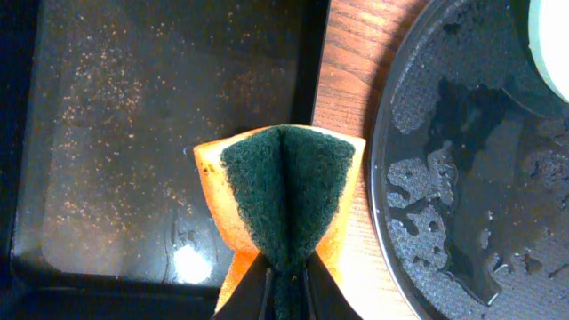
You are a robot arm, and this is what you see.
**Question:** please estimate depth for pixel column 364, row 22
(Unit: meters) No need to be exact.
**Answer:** 0.22 m, roughly.

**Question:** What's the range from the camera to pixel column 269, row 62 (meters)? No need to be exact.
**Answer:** Close to 0.21 m.

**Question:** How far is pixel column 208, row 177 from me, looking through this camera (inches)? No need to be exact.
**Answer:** 3 in or so.

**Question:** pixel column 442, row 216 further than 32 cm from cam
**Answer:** no

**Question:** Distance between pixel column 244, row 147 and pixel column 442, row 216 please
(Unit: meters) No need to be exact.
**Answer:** Close to 0.21 m.

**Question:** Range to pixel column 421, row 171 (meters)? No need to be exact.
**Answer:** That's 0.23 m.

